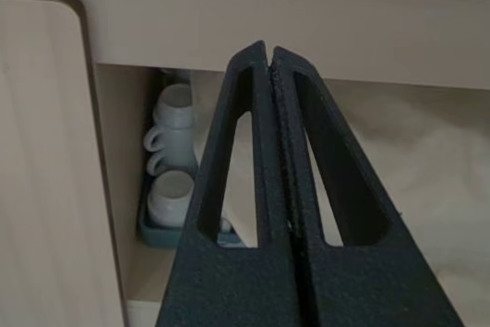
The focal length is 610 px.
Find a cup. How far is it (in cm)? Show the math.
Location: (169, 198)
Opposite edges: (162, 226), (176, 171)
Apparent span = sqrt((176 - 162)**2 + (226 - 171)**2) = 57 px
True span ~ 7.6 cm
Distance from the camera = focal length * true span / apparent span = 610 * 7.6 / 57 = 81.3 cm
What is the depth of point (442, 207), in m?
0.73
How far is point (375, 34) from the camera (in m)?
0.47
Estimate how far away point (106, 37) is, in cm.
49.3
